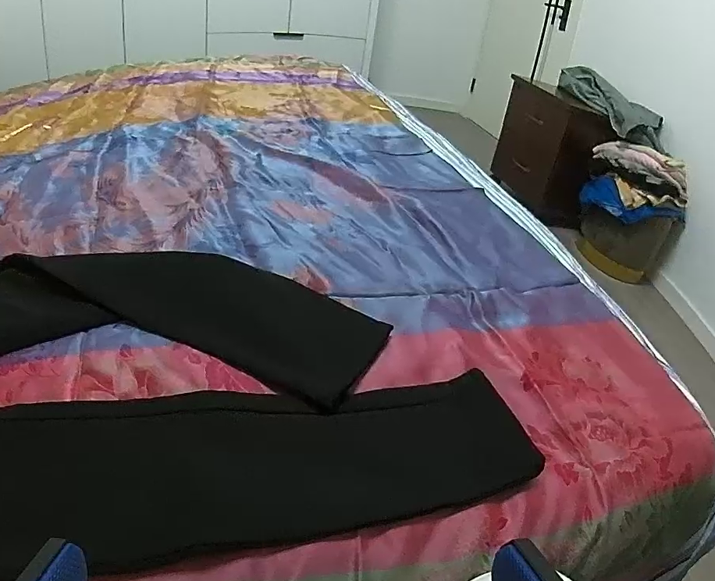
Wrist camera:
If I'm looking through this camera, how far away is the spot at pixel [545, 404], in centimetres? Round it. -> The spot at pixel [545, 404] sits about 43 centimetres away.
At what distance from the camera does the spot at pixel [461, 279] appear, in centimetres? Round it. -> It's about 58 centimetres away.
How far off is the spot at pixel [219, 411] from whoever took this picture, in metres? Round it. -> 0.36 metres or so.
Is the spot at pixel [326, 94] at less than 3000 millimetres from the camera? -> yes
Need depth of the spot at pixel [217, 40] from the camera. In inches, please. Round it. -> It's 81 inches away.
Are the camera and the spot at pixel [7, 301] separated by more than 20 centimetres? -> yes
